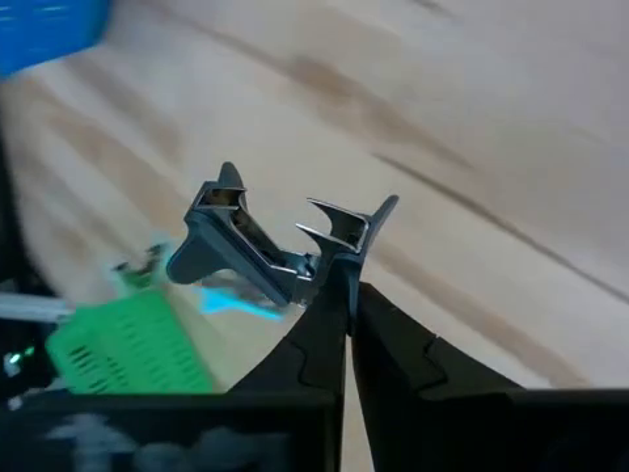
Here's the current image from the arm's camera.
Q1. How much more depth does the point at column 402, row 192 have than the dark grey claw-type staple remover at column 248, row 243?
a. 2.9 cm b. 6.2 cm
A1. b

Q2. I want to know how far the point at column 442, row 220 is from the camera.
a. 49.2 cm b. 9.4 cm c. 28.3 cm d. 16.3 cm
A2. d

Q3. Could you estimate how far the point at column 562, row 216 is from the camera?
a. 13.6 cm b. 5.2 cm c. 8.4 cm d. 21.9 cm
A3. a

Q4. In this picture, how far from the camera is the point at column 599, row 224?
a. 13.0 cm b. 7.5 cm
A4. a

